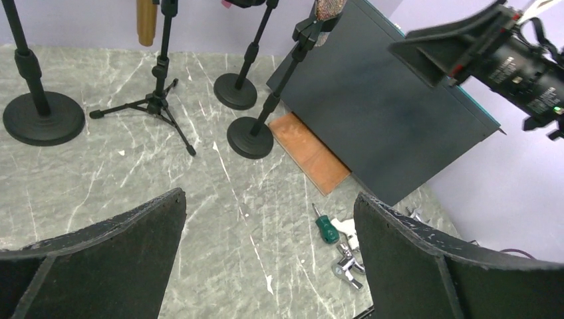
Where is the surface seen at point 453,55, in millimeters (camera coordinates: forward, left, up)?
(332, -201, 124)

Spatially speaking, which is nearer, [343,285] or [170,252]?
[170,252]

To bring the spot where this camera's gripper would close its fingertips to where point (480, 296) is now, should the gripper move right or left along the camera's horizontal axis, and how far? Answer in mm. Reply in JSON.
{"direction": "right", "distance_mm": 45}

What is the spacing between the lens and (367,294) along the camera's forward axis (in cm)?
58.9

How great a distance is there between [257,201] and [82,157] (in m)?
0.324

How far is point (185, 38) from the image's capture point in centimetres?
69.4

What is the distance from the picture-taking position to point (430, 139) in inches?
24.37

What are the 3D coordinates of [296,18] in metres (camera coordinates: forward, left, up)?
(0.785, -0.041, 0.391)

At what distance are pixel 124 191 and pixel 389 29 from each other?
23.69 inches

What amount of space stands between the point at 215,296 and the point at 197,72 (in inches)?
19.98

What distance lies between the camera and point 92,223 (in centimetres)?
44.7

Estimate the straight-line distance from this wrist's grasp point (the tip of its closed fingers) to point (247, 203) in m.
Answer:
0.438

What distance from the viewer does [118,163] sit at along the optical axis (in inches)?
20.09

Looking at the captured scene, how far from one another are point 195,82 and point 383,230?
660mm

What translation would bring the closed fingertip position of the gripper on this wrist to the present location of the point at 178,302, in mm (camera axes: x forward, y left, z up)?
(293, 153, -201)

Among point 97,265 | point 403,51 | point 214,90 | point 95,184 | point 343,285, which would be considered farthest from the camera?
point 214,90

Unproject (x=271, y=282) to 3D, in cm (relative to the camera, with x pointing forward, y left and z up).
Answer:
(51.9, 1.7, -21.9)

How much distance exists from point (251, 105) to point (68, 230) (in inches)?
17.74

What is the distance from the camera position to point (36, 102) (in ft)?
1.482

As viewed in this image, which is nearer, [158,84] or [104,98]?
[158,84]

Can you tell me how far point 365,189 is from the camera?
0.739m

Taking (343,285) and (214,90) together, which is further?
(214,90)

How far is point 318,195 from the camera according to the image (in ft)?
2.181

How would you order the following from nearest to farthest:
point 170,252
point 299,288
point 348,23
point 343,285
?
point 170,252 → point 299,288 → point 343,285 → point 348,23

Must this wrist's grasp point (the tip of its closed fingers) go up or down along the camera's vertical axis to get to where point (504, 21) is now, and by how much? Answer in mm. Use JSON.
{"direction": "up", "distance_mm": 157}

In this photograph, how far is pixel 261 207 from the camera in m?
0.586

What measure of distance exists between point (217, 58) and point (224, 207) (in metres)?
0.415
